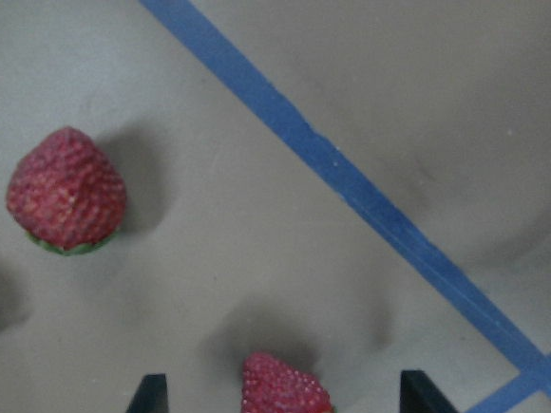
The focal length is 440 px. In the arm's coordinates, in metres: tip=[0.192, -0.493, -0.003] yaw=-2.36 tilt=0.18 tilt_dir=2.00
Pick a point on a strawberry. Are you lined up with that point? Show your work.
Strawberry: pixel (288, 412)
Going straight down, the gripper lands at: (281, 387)
Gap right in the image ≈ 0.002 m
Gap up in the image ≈ 0.005 m, after correcting for the viewing angle (in raw pixels, the point is below the landing spot)
Image right, in the arm's axes = (cos(yaw), sin(yaw)) = (cos(-2.36), sin(-2.36)) = (-0.710, -0.704)
Image up, in the arm's axes = (-sin(yaw), cos(yaw)) = (0.704, -0.710)
Move = gap right · image right + gap up · image up = 0.002 · (-0.710, -0.704) + 0.005 · (0.704, -0.710) = (0.002, -0.005) m
New position = tip + move = (0.192, -0.493) + (0.002, -0.005) = (0.194, -0.498) m
Length of the move = √(0.002² + (-0.005)²) = 0.005 m
Lined up (within 0.02 m)? 0.005 < 0.02, so yes
